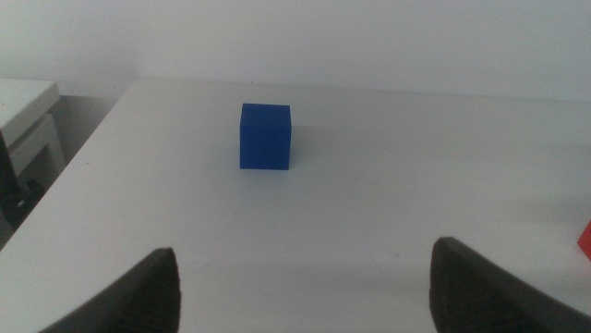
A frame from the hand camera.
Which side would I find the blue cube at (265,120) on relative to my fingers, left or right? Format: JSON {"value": "left"}
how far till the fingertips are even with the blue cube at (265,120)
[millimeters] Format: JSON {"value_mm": 306}
